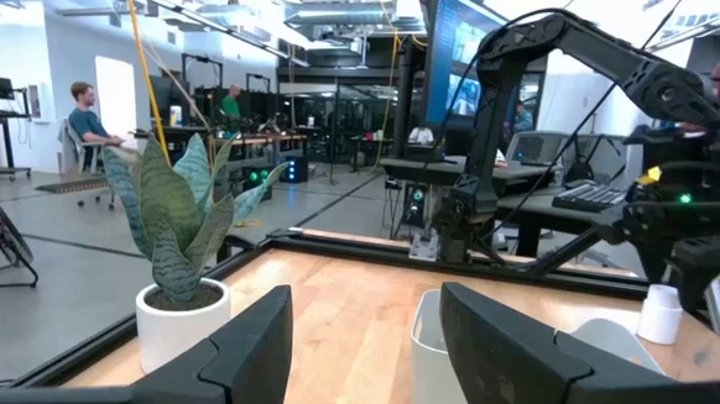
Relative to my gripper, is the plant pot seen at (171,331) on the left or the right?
left
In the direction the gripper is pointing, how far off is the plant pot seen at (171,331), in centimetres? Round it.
23 centimetres
